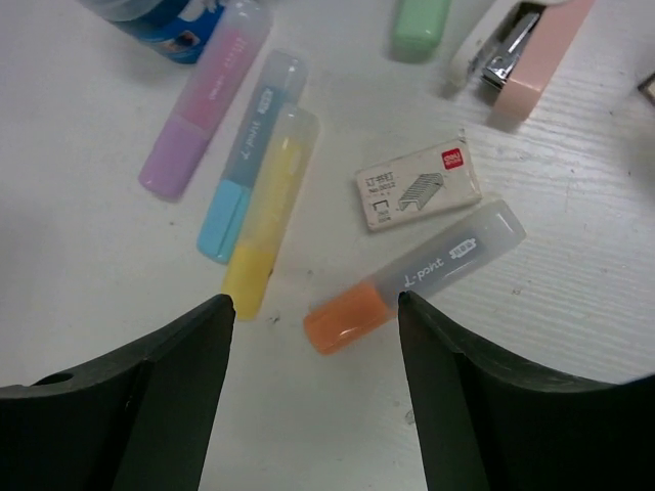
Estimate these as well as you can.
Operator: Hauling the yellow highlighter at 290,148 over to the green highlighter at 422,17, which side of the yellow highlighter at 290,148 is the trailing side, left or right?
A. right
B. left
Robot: B.
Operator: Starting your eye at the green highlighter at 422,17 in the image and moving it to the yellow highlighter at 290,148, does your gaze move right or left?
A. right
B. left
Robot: B.
